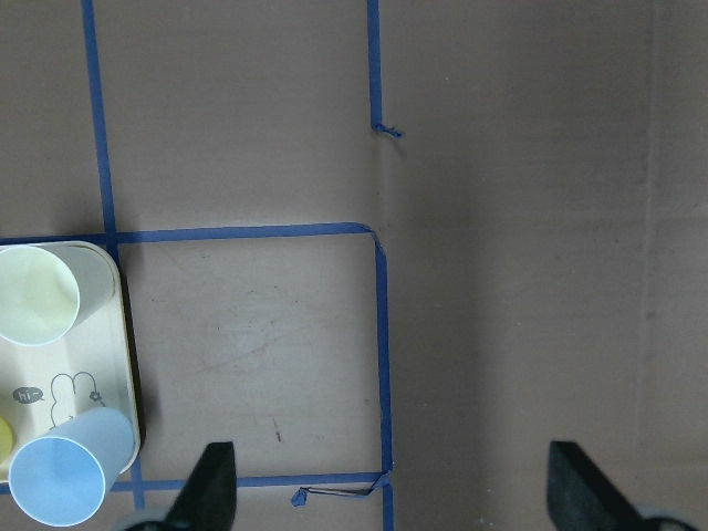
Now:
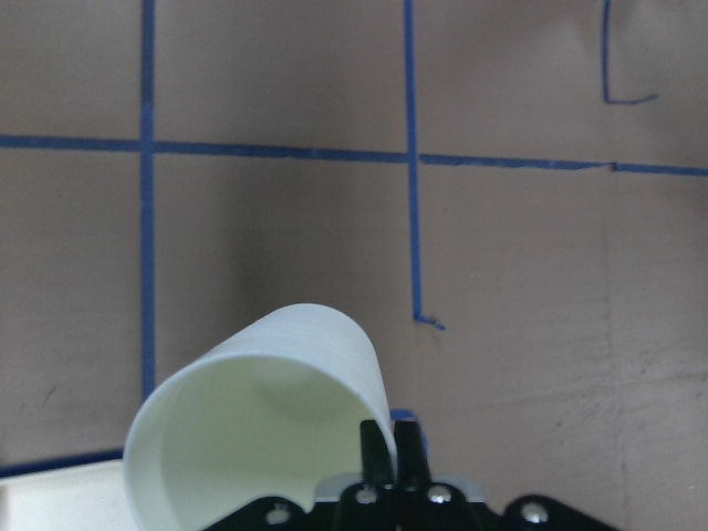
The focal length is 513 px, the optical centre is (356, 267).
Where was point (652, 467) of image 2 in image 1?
[694, 322]
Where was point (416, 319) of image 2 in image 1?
[375, 129]
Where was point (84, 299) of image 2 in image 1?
[46, 104]
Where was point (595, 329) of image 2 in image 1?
[626, 146]
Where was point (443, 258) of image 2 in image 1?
[411, 56]
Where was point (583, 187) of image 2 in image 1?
out of view
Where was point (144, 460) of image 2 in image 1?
out of view
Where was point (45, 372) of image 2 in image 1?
[23, 169]
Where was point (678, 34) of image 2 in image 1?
out of view
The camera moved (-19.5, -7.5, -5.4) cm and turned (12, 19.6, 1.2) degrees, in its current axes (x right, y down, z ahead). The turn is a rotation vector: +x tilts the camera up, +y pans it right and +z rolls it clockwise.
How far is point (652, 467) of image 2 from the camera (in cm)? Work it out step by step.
Same point in image 1: (694, 322)
Lens distortion: small
Corrected for the turn = (694, 322) rotated by (-12, -19.6, -1.2) degrees = (492, 415)
Disparity in x = 492 − 652 = -160 px
Pixels from centre = 492 − 356 = 136 px
Depth = (focal length × move right − pixels from centre × move ahead) / disparity = (513 × (-19.5) − 136 × (-5.4)) / (-160) = (-10003.5 − (-734.4)) / (-160) = -9269.1 / (-160) = 57.9 cm
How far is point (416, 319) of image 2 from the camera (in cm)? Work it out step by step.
Same point in image 1: (375, 129)
Lens distortion: small
Corrected for the turn = (375, 129) rotated by (-12, -19.6, -1.2) degrees = (194, 238)
Disparity in x = 194 − 416 = -222 px
Pixels from centre = 194 − 356 = -162 px
Depth = (focal length × move right − pixels from centre × move ahead) / disparity = (513 × (-19.5) − (-162) × (-5.4)) / (-222) = (-10003.5 − 874.8) / (-222) = -10878.3 / (-222) = 49.0 cm
